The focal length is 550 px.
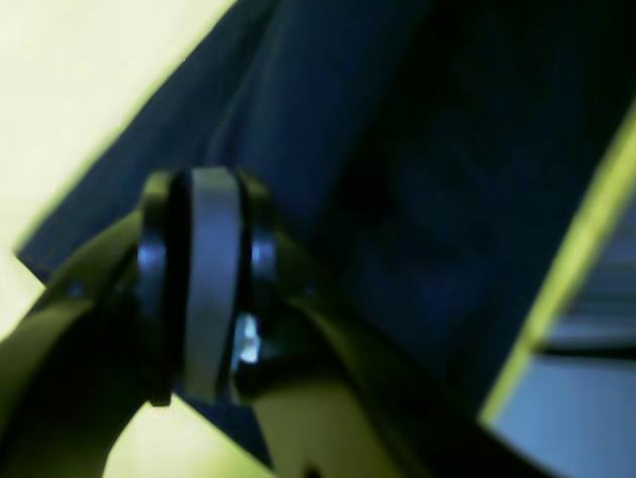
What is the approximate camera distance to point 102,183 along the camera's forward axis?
0.686 feet

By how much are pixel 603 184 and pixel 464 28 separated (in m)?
0.120

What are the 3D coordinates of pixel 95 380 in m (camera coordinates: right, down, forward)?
(-0.034, 0.022, 0.080)

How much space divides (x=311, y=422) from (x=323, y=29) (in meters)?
0.204

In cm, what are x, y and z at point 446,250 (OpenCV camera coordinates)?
(5.6, 0.5, 27.3)

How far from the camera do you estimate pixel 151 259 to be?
8.7 centimetres

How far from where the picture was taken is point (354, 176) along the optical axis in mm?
258

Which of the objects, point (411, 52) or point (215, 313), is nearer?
point (215, 313)

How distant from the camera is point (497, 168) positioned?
0.290m

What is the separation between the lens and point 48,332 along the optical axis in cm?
7.2

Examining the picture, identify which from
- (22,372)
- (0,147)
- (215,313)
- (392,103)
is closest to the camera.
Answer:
(22,372)

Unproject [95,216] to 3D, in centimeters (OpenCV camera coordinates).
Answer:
(-8.8, -0.9, 20.7)

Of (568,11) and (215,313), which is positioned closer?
(215,313)

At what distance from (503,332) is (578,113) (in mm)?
122

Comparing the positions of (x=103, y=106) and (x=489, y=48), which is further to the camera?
(x=489, y=48)

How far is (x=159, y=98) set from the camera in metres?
0.223

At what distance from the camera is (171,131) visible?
8.83 inches

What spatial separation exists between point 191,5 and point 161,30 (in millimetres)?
19

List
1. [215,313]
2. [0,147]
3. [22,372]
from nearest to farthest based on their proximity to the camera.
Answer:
[22,372] → [215,313] → [0,147]

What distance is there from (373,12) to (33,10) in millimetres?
149

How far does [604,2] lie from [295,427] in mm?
326

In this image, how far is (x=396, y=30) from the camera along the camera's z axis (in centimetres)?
26.8

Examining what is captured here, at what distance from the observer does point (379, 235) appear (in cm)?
26.1
